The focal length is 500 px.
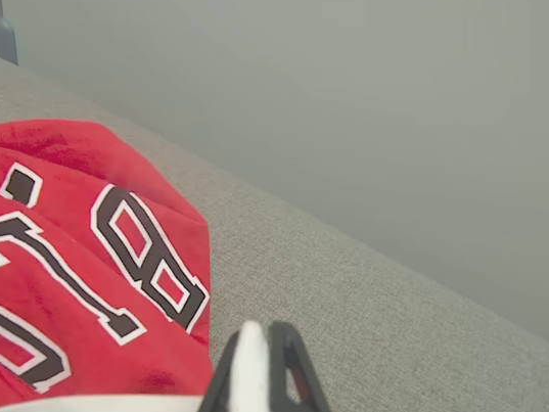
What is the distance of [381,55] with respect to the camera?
55.2cm

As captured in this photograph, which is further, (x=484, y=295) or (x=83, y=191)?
(x=484, y=295)

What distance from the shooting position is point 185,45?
0.659m

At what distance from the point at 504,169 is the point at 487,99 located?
0.244 feet

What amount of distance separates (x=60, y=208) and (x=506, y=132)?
46.4 cm

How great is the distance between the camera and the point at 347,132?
0.605 m

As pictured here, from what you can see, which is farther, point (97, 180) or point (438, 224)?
point (438, 224)

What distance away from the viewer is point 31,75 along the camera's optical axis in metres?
0.424

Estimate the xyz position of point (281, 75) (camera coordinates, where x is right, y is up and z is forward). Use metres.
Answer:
(0.008, 0.152, 0.613)

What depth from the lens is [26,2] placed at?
752 mm

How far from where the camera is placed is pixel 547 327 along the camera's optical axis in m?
0.584

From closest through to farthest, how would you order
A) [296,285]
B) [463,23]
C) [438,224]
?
[296,285] → [463,23] → [438,224]

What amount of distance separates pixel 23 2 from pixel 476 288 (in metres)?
0.744

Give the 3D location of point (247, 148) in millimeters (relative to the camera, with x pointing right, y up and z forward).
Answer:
(-35, 74, 678)

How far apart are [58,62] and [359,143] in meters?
0.480

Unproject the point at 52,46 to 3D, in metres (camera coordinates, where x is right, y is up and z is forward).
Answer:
(-0.331, 0.237, 0.766)

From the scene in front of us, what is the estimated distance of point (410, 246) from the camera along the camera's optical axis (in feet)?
2.048

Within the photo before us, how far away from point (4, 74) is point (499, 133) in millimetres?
461

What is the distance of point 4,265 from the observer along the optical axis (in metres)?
0.159

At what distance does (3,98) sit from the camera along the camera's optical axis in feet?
1.231

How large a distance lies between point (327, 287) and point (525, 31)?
344mm

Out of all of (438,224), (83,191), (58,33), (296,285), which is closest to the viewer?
(83,191)

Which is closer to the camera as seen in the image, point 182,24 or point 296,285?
point 296,285
